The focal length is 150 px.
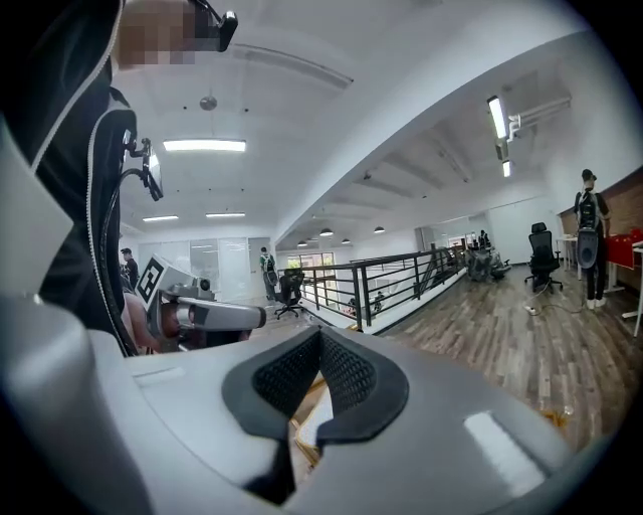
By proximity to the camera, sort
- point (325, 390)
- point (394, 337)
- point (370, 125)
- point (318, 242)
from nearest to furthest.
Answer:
point (325, 390) < point (370, 125) < point (394, 337) < point (318, 242)

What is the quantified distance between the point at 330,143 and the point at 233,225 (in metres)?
4.780

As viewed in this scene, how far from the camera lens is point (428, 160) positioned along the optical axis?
10.951 ft

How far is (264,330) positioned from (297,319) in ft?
2.194

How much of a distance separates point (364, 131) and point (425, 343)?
2.548m

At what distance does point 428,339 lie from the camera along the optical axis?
55.87 inches

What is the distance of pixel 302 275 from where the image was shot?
9.614ft

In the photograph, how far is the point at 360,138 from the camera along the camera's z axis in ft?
5.080

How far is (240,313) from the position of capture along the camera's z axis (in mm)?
144

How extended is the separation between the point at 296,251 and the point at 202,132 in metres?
5.520

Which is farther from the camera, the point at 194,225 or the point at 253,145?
the point at 194,225

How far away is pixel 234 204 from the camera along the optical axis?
518.0 centimetres

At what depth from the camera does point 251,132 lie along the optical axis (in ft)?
7.594

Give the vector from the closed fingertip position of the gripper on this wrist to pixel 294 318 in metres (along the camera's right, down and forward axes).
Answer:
(-0.555, 1.306, 2.771)

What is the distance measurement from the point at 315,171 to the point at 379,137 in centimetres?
159.7

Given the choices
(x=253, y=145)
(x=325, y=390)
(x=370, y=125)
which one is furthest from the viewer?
(x=253, y=145)

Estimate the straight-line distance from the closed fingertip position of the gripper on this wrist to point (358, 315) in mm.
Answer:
2004

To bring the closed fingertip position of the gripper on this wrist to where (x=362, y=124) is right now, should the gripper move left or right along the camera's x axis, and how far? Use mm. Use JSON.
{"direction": "right", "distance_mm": 485}

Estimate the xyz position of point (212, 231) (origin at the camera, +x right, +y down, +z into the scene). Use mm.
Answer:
(-4149, -718, 4949)

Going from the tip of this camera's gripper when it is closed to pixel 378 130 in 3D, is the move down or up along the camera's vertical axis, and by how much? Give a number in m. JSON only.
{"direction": "up", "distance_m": 1.322}

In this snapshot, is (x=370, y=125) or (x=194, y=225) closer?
(x=370, y=125)

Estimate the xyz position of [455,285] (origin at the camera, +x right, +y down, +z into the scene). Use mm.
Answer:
(3491, 901, 3182)

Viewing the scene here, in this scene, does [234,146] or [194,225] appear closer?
[234,146]

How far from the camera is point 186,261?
4418 millimetres

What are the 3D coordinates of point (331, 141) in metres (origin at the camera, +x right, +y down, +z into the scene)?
(0.134, -1.781, 2.149)

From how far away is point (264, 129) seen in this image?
2.308 meters

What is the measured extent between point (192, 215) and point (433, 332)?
7441 millimetres
